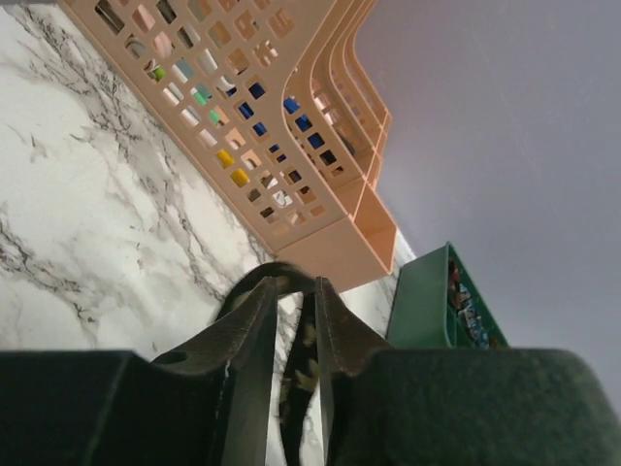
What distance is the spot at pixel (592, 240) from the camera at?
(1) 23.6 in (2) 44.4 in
1
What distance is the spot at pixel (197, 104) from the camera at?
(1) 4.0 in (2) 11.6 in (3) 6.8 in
2
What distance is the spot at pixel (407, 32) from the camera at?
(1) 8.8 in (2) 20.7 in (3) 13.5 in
2
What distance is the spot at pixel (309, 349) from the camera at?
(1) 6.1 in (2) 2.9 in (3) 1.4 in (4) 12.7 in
1
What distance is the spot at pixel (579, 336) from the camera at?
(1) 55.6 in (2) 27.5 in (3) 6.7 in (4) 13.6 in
2
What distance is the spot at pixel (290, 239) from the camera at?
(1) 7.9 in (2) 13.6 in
2
